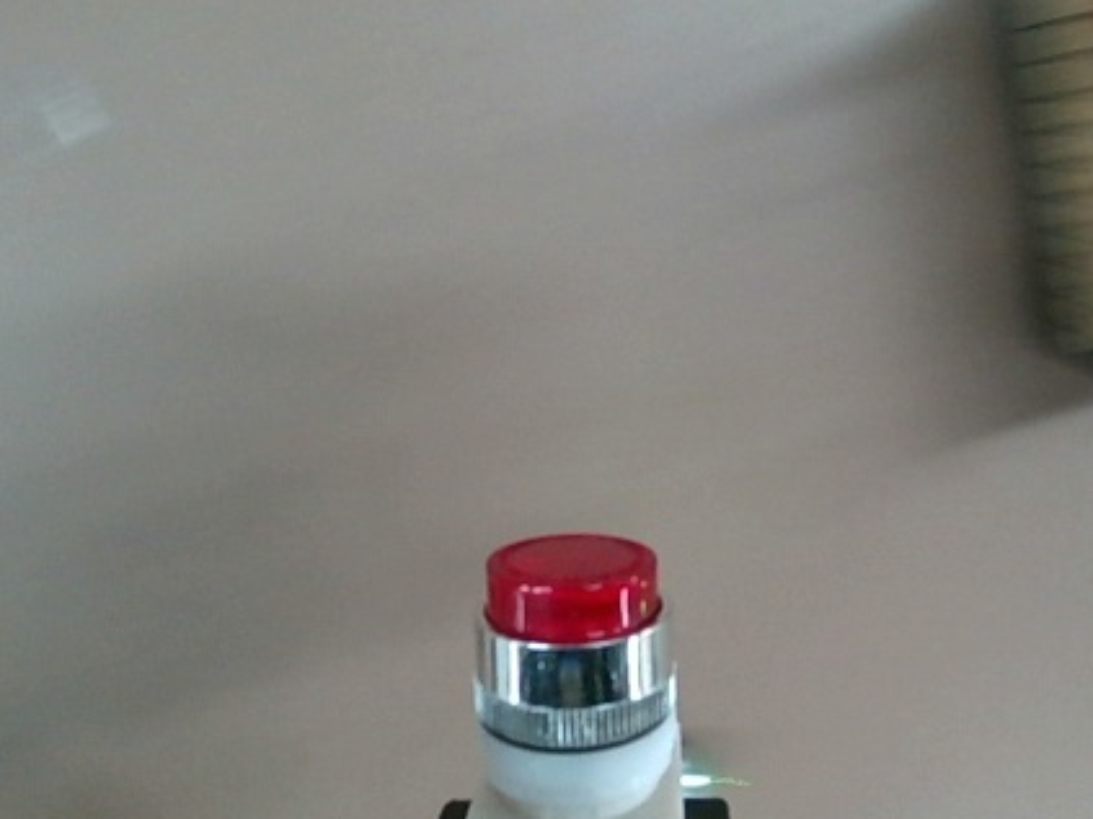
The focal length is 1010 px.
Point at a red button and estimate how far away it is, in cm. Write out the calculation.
Position in the image: (580, 585)
Edges: (489, 590), (657, 590)
Size in pixels = 657 - 489 = 168 px
Actual size ~ 2.4 cm
Depth = focal length * actual size / size in pixels = 1010 * 2.4 / 168 = 14.4 cm
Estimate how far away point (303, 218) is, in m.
0.371
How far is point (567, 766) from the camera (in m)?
0.138
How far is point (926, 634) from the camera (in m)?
0.472
